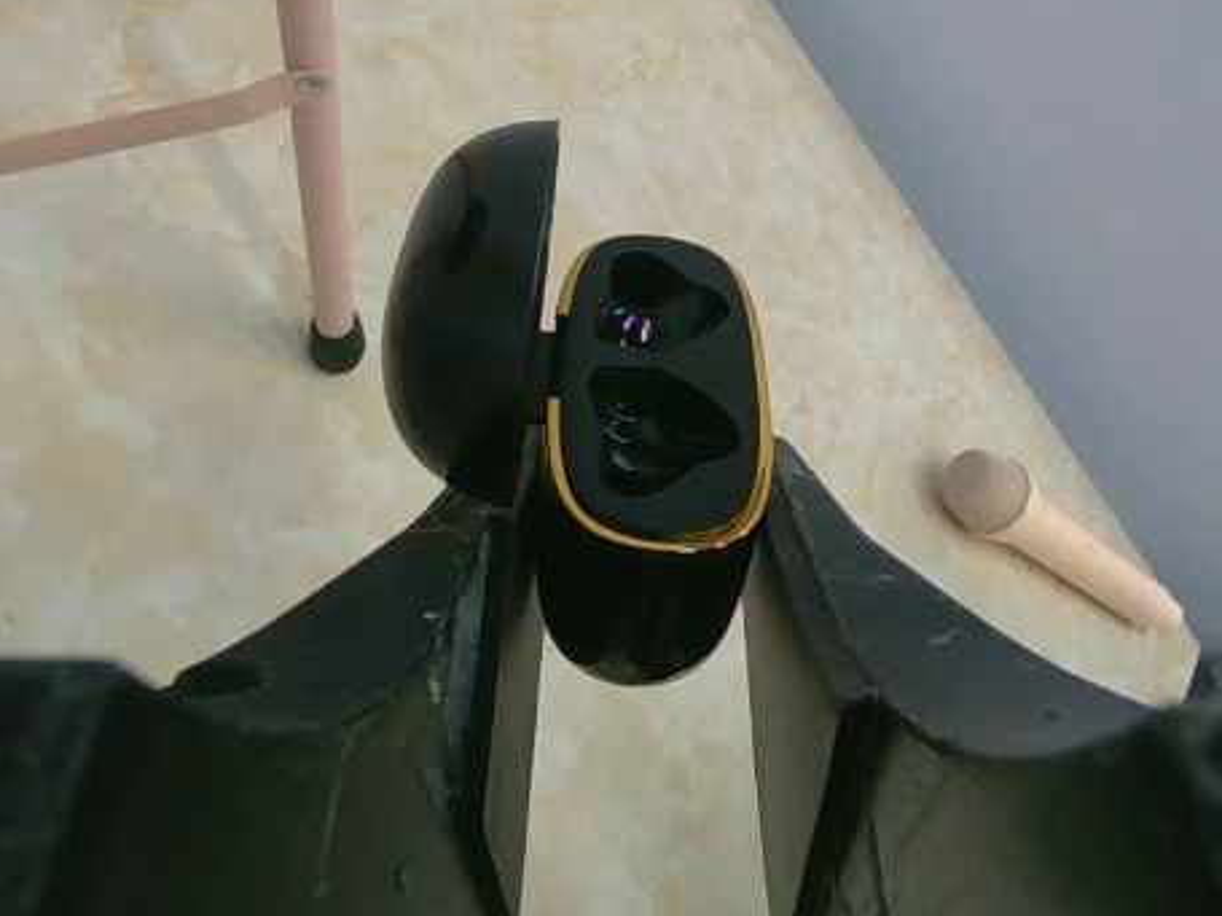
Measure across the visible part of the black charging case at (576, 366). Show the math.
Actual span ≈ 5.3 cm
Edges: (433, 175), (742, 588)
Span in pixels = √((742 − 433)² + (588 − 175)²) = 516 px
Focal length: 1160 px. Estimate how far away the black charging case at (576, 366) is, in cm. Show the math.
Distance from the camera = focal length × actual span / span in pixels = 1160 × 5.3 / 516 = 11.9 cm
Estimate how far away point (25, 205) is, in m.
0.381
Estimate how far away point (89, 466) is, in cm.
35.1
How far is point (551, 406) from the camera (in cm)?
11.8
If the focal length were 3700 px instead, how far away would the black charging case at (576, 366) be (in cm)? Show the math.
Distance from the camera = focal length × actual span / span in pixels = 3700 × 5.3 / 516 = 38.0 cm
